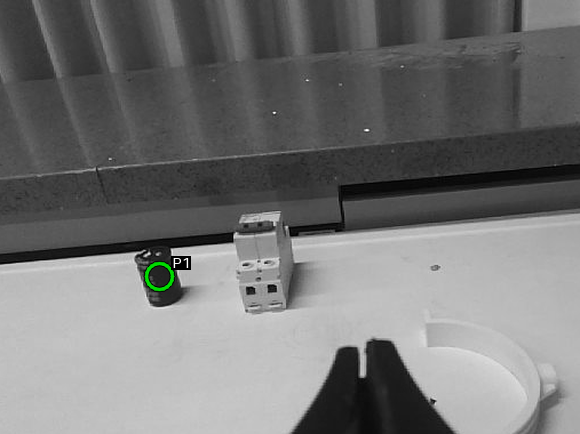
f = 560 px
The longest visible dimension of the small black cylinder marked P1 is 5.2 cm.
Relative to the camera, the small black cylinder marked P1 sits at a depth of 48.2 cm.
